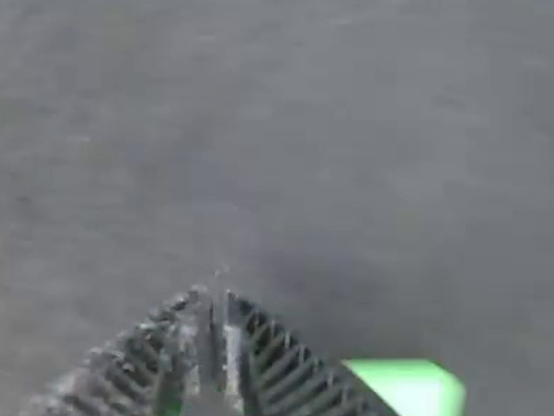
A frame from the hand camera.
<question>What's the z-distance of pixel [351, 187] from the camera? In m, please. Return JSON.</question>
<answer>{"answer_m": 0.158}</answer>
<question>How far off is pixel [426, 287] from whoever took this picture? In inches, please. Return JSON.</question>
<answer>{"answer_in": 6.4}</answer>
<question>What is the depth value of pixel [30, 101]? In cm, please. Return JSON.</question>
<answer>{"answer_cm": 13.5}</answer>
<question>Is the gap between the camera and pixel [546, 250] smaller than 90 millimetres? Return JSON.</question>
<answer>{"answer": false}</answer>
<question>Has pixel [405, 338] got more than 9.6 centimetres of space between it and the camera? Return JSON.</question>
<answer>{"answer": true}</answer>
